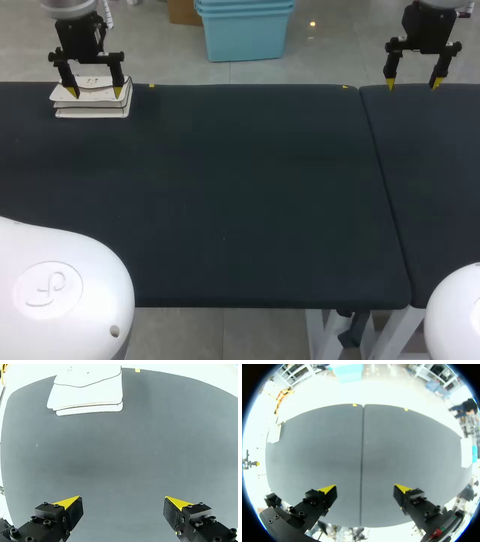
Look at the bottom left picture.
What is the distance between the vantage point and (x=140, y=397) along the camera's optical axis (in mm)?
318

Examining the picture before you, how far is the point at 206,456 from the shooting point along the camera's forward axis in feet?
1.014

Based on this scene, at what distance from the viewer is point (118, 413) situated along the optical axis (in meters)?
0.320

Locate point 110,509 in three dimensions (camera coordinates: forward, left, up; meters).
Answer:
(0.321, 0.026, -0.164)

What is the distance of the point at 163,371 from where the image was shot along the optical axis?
1.035ft

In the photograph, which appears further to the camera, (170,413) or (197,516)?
(170,413)

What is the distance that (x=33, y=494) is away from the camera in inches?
13.06

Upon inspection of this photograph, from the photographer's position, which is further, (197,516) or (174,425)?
(174,425)

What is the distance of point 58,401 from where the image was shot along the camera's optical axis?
25.7 centimetres

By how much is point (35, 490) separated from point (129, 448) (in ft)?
1.164

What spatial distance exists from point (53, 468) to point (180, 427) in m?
0.404

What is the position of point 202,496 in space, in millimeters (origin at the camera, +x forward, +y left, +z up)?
(309, -279, -143)

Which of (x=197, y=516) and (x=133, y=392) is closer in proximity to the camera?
(x=197, y=516)

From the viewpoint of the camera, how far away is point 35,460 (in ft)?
1.085

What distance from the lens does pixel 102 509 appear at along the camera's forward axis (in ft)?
1.055

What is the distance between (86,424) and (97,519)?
0.946 feet

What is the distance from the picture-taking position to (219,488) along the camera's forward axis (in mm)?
306

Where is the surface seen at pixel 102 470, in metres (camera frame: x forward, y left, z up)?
(0.322, 0.045, -0.047)

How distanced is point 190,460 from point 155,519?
209mm

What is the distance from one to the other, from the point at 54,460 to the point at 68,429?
104mm

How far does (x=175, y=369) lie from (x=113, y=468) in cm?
40.4
